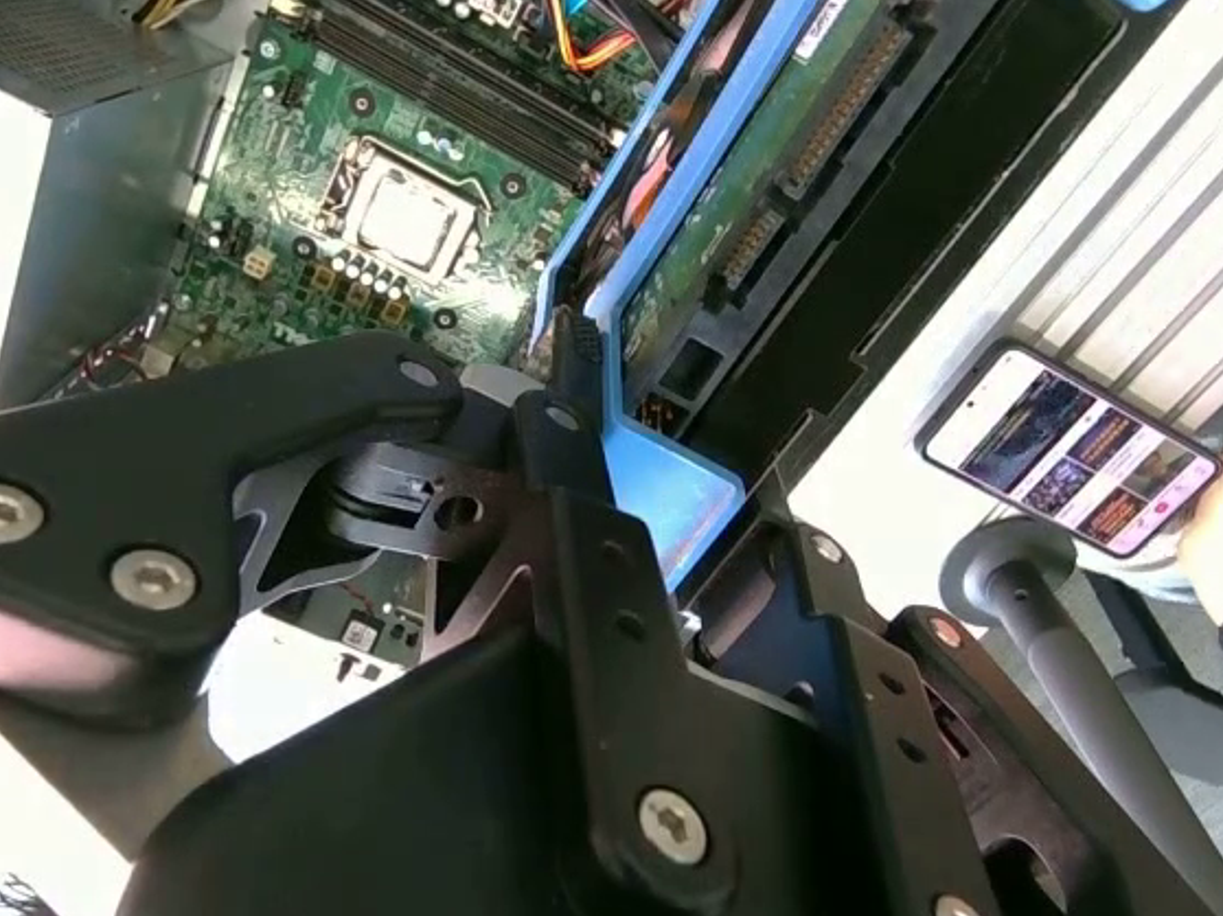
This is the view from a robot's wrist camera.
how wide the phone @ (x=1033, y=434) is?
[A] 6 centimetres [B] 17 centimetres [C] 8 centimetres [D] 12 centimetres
[C] 8 centimetres
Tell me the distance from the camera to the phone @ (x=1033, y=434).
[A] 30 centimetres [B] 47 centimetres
[B] 47 centimetres
